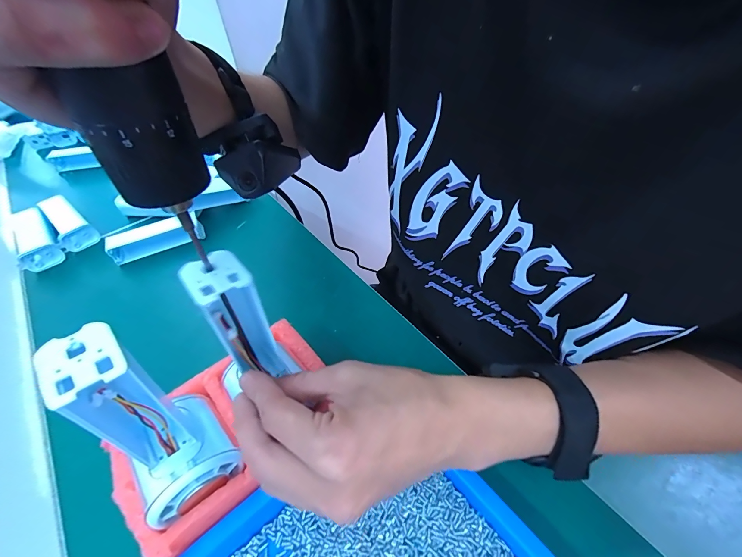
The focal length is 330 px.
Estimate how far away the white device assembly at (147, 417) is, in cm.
17.1
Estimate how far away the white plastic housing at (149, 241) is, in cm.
40.2
